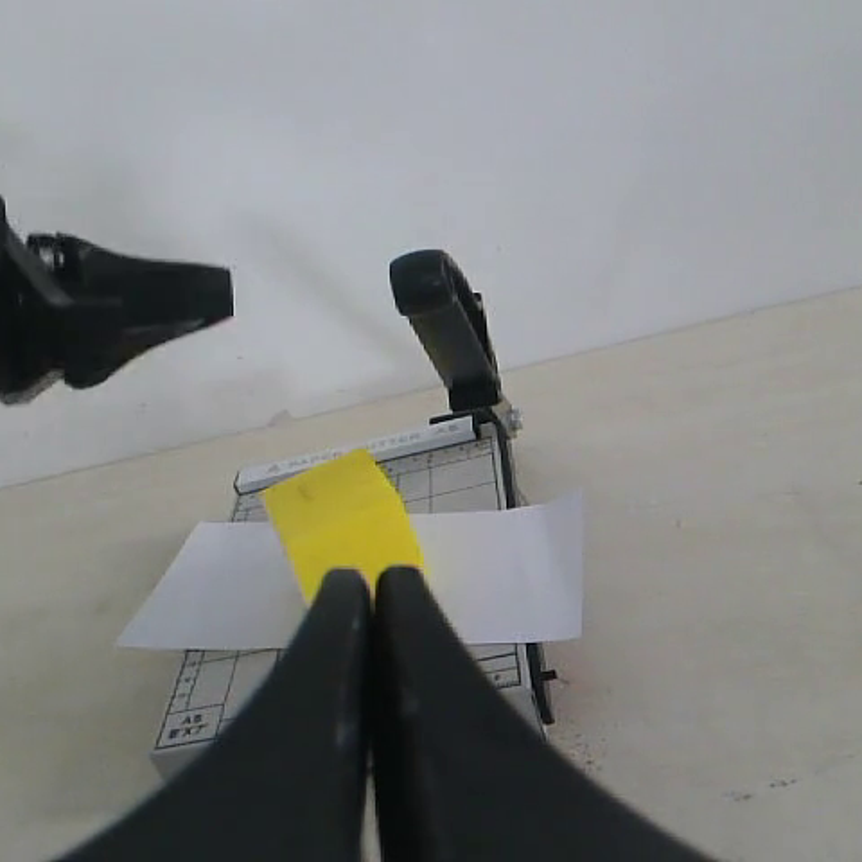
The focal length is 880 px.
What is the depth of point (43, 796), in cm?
45.8
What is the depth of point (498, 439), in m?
0.540
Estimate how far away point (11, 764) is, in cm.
48.7
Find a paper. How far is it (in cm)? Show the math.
Pixel: (338, 516)
Endpoints: (285, 553), (403, 504)
Apparent size = sqrt((403 - 285)**2 + (553 - 504)**2) = 128 px
Actual size ~ 5.9 cm
Distance = focal length * actual size / apparent size = 880 * 5.9 / 128 = 40.6 cm
